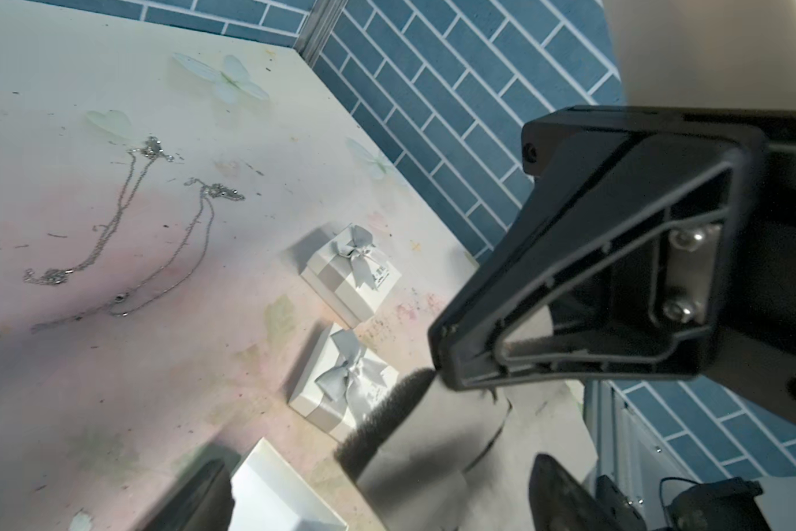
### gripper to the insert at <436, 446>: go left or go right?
right

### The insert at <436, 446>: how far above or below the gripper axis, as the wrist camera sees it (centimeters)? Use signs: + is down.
-0.1

